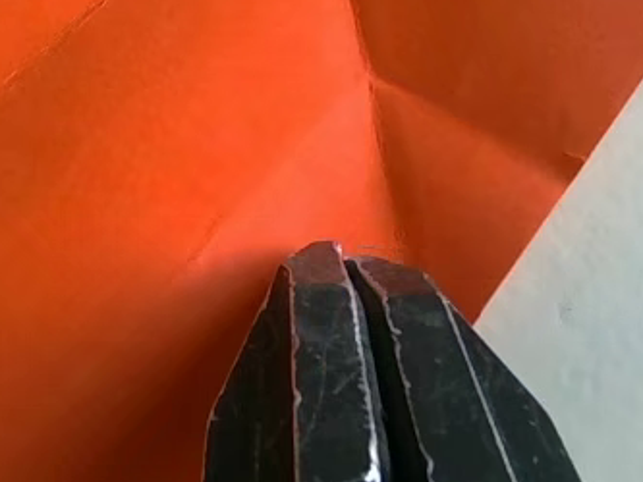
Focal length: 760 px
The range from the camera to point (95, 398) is 4 in.
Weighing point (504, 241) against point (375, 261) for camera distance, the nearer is point (375, 261).
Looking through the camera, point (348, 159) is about 4 in away.
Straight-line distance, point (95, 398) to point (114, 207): 1 in.
